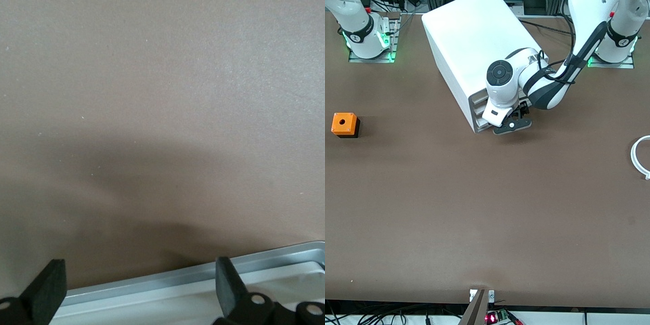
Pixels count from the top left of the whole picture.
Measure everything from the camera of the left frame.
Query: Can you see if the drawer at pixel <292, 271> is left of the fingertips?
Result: No
